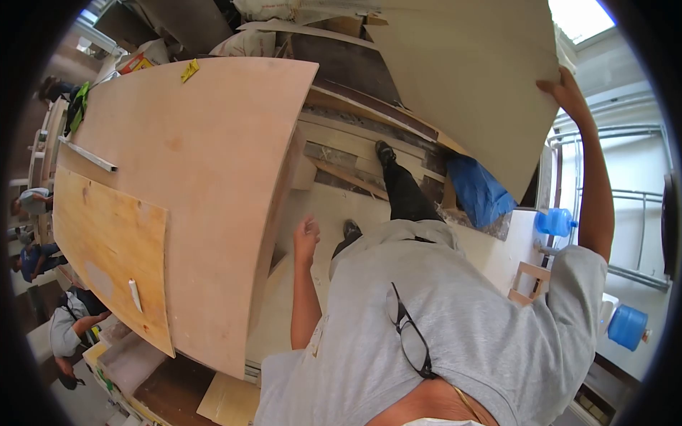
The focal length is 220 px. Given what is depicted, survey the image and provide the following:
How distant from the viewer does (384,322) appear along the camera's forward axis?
0.746ft

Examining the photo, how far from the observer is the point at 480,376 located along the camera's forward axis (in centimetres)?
11.8

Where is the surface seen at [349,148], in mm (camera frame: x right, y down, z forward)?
(58, -426, 1418)

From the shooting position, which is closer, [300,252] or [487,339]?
[487,339]

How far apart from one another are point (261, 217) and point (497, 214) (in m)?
1.25

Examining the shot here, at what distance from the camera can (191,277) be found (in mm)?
639

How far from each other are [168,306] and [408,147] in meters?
1.63

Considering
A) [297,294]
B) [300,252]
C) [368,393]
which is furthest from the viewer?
[300,252]

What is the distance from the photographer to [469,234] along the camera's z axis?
1503mm

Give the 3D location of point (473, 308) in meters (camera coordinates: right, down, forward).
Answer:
(0.152, 0.108, 0.200)

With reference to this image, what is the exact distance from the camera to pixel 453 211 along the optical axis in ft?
4.32

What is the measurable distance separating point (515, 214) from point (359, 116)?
1.51m

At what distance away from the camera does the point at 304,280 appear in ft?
1.76

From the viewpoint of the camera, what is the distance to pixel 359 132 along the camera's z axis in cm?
139.5

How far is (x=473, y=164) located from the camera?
1.17 meters

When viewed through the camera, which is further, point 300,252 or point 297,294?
point 300,252

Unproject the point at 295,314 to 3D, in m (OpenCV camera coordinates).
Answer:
(-0.108, 0.237, 0.468)

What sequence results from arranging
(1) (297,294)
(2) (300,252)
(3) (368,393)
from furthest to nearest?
(2) (300,252), (1) (297,294), (3) (368,393)

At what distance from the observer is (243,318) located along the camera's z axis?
2.067 feet

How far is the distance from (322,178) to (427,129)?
0.74 meters

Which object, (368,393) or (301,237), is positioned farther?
(301,237)

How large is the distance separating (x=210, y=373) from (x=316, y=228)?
184.7 cm

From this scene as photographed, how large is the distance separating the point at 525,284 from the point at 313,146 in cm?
233.7
